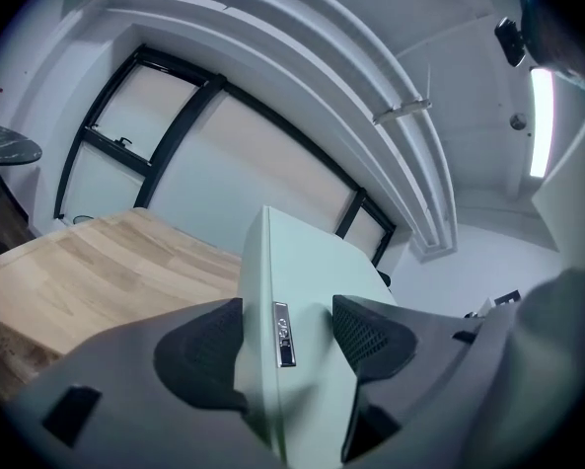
So how far away from us is the spot at pixel [224, 239] in this picture in inches?
42.6 inches.

Given the spot at pixel [217, 275] and the spot at pixel [333, 133], return the one closer to the camera.
The spot at pixel [217, 275] sits closer.

What's the distance from my viewpoint to the spot at pixel [255, 177] in inches?
The camera is 41.8 inches from the spot at pixel [255, 177].

